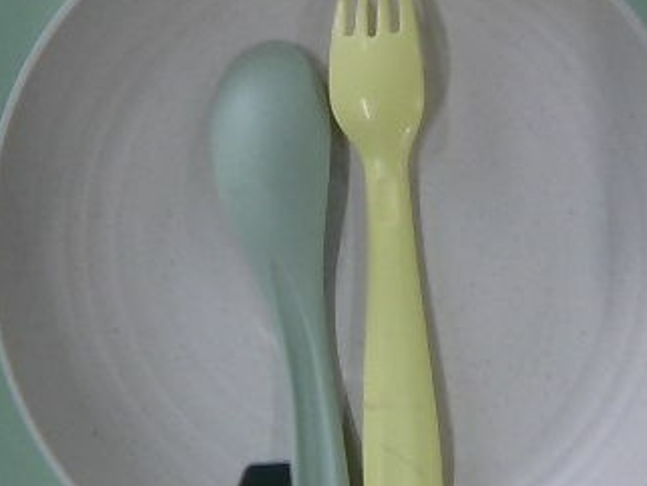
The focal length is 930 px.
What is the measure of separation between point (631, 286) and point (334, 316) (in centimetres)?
8.4

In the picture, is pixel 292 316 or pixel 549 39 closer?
pixel 549 39

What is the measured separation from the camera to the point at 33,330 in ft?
0.90

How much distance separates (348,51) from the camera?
0.810 ft

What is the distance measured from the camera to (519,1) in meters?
0.24

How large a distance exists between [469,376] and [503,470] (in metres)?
0.03

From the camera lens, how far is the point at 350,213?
26.7 centimetres

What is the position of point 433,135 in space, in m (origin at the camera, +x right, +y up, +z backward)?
(0.031, 0.030, -0.258)

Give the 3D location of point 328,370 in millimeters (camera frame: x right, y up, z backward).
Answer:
(2, -36, -270)

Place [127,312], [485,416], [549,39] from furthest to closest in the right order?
[127,312] > [485,416] > [549,39]

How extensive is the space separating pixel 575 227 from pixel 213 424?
0.12 m

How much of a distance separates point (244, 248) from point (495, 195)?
7.3 centimetres

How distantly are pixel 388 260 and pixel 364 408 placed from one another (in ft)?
0.14

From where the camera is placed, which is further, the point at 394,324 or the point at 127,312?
the point at 127,312

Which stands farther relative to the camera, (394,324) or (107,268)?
(107,268)

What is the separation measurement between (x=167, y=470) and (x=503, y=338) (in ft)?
0.34

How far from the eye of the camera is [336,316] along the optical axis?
0.27m

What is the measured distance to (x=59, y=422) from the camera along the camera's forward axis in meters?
0.27

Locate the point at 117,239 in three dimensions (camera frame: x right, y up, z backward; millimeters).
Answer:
(-59, 1, -279)

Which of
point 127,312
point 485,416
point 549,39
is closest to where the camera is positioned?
point 549,39

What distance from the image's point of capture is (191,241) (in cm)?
27.8

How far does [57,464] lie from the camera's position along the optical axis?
27.1 cm

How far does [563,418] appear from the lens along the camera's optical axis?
0.835 ft
